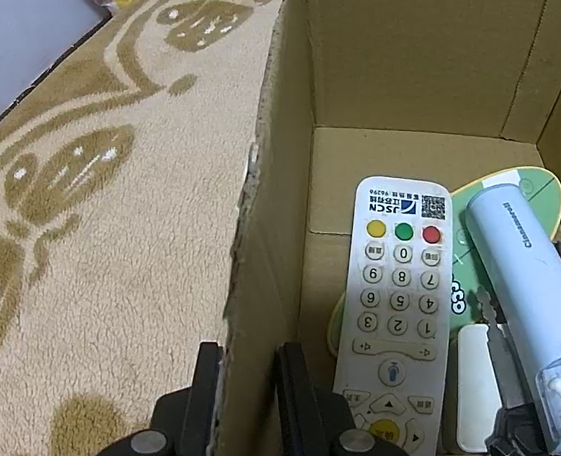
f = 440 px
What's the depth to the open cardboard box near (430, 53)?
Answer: 19.0 centimetres
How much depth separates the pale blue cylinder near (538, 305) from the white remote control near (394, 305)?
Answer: 3.0 centimetres
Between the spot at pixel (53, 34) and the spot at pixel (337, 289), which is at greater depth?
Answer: the spot at pixel (53, 34)
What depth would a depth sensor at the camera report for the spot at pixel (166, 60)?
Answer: 33.5 centimetres
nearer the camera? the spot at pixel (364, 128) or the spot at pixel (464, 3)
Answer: the spot at pixel (464, 3)
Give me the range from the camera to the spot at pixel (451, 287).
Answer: 16.0 centimetres
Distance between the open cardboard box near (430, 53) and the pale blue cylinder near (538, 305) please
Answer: 12.4 centimetres
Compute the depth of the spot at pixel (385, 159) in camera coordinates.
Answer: 22.4 centimetres
